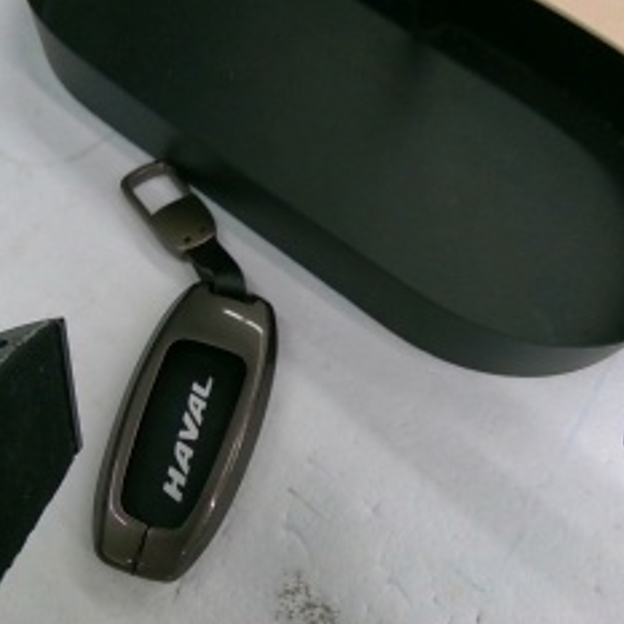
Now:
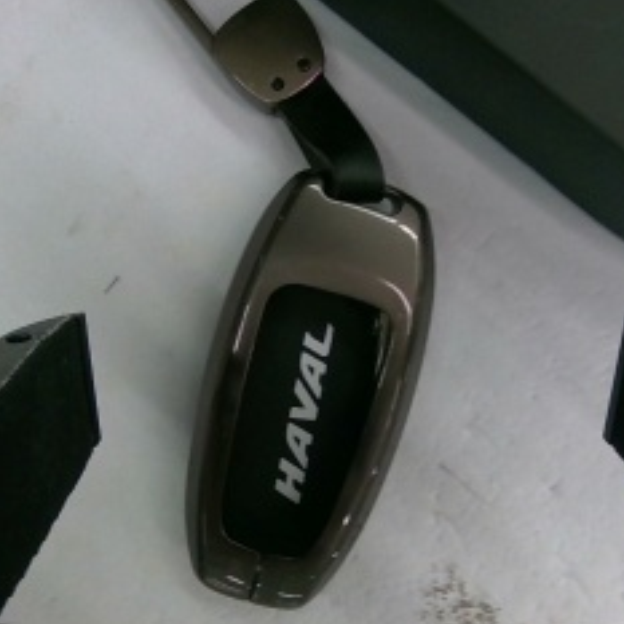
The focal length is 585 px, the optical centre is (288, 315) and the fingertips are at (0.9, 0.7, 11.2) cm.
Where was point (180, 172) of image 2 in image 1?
[121, 289]
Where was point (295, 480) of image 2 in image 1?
[179, 483]
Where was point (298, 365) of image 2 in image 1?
[187, 402]
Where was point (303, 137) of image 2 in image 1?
[199, 264]
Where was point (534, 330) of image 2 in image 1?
[352, 396]
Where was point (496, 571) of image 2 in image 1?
[334, 577]
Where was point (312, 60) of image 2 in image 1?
[207, 227]
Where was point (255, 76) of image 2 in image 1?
[173, 235]
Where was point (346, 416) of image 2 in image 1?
[217, 432]
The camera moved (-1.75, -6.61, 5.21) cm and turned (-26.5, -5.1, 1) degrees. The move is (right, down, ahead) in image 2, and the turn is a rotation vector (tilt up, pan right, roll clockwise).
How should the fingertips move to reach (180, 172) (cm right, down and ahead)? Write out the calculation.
In image 1: (121, 289)
Lens distortion: small
Without the rotation = (121, 289) rotated by (26.5, 5.1, -1) degrees = (155, -3)
Shift in y = -3 − 172 = -175 px
Pixels from centre = -3 − 315 = -318 px
Depth = (focal length × move down − pixels from centre × move ahead) / shift = (585 × (-6.61) − (-318) × 5.21) / (-175) = (-3866.85 − (-1656.78)) / (-175) = -2210.07 / (-175) = 12.6 cm
Right of the camera = (x − centre x) × depth / focal length = (180 − 288) × 12.6 / 585 = -2.3 cm
Down from the camera = (y − centre y) × depth / focal length = (172 − 315) × 12.6 / 585 = -3.1 cm
Offset = (right, down, depth) − fingertips = (-2.3, -3.1, 12.6) − (0.9, 0.7, 11.2) = (-3.2, -3.8, 1.4) cm
Is that point where the fingertips would close? no
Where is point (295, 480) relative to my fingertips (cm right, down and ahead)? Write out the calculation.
In image 1: (179, 483)
Lens distortion: small
Without the rotation = (179, 483) rotated by (26.5, 5.1, -1) degrees = (235, 208)
Shift in y = 208 − 480 = -272 px
Pixels from centre = 208 − 315 = -107 px
Depth = (focal length × move down − pixels from centre × move ahead) / shift = (585 × (-6.61) − (-107) × 5.21) / (-272) = (-3866.85 − (-557.47)) / (-272) = -3309.38 / (-272) = 12.2 cm
Right of the camera = (x − centre x) × depth / focal length = (295 − 288) × 12.2 / 585 = 0.1 cm
Down from the camera = (y − centre y) × depth / focal length = (480 − 315) × 12.2 / 585 = 3.4 cm
Offset = (right, down, depth) − fingertips = (0.1, 3.4, 12.2) − (0.9, 0.7, 11.2) = (-0.8, 2.7, 1.0) cm
Is that point where the fingertips would close? no
